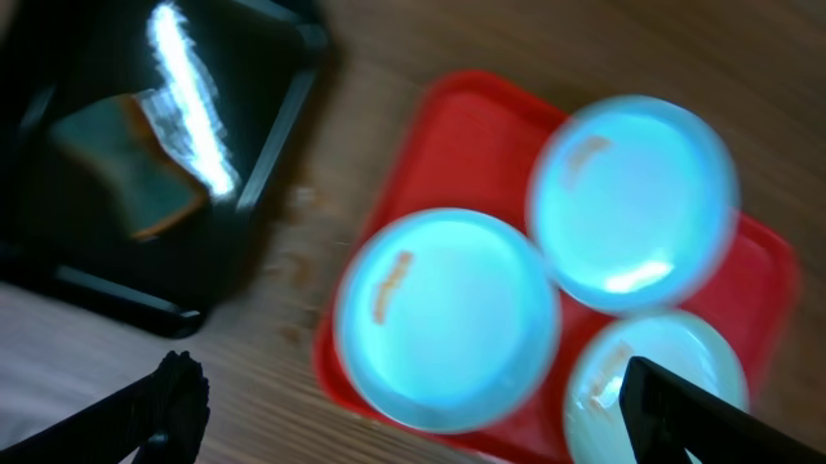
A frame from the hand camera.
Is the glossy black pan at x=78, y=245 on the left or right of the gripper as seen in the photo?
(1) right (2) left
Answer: (2) left
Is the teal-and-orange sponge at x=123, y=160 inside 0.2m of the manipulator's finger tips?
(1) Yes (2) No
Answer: (2) No
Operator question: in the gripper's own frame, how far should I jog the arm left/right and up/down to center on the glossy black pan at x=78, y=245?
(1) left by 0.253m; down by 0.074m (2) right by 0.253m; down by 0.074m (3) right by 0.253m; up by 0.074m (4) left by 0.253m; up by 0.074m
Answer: (1) left by 0.253m; down by 0.074m
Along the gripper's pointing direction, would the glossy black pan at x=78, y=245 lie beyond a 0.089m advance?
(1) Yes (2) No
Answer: (1) Yes
